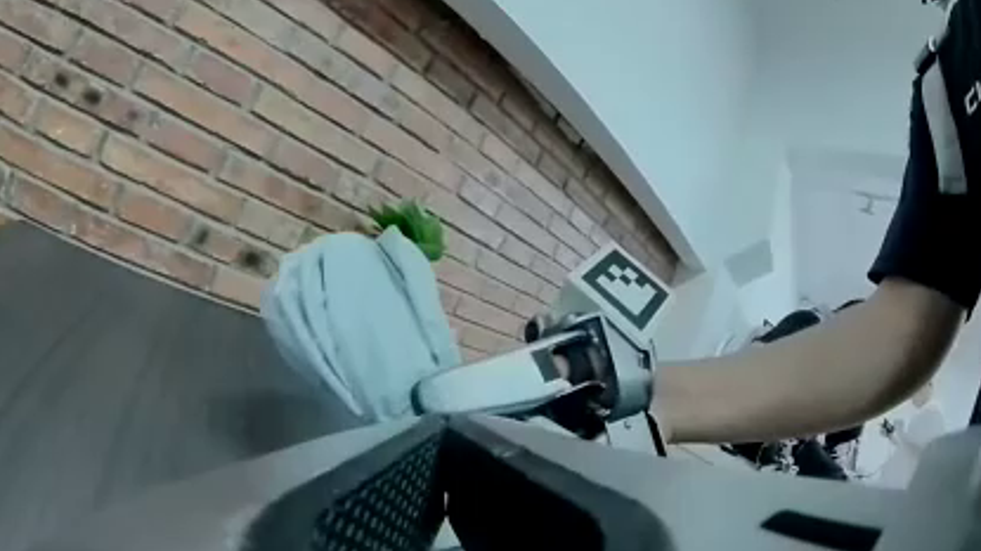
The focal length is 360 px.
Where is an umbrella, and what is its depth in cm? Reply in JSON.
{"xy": [355, 322], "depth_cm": 18.1}
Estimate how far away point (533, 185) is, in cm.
89.0
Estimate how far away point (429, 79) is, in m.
0.686
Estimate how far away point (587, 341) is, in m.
0.200
